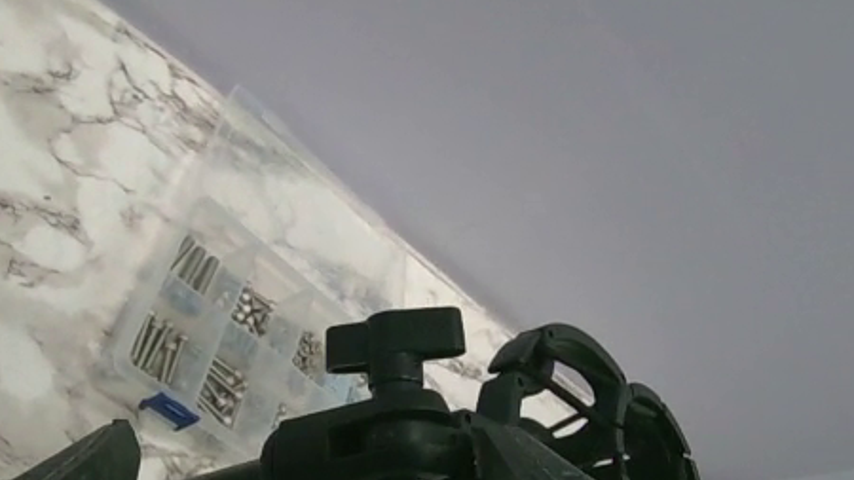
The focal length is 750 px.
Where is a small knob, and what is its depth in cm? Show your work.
Location: (389, 344)
Edges: (327, 358), (463, 341)
Apparent size = √((463 - 327)² + (358 - 341)²) = 137 px
Physical size ≈ 2.8 cm
Distance from the camera = focal length · physical size / apparent size = 750 · 2.8 / 137 = 15.3 cm
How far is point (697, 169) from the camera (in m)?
0.56
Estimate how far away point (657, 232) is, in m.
0.63
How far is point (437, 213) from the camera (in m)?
0.65
